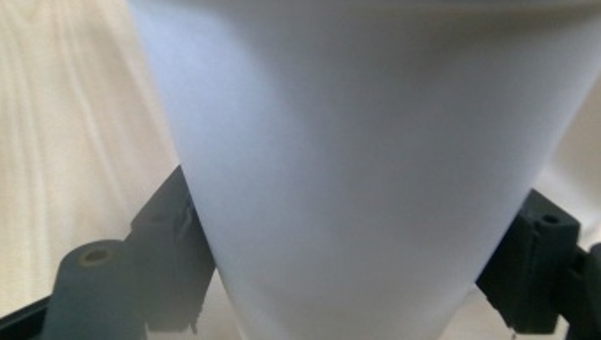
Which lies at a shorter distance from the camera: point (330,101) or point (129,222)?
point (330,101)
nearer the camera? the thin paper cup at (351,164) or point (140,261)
the thin paper cup at (351,164)
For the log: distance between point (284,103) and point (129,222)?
121 mm
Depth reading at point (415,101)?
41 mm
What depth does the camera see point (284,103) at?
42 mm
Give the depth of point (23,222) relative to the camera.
138 mm
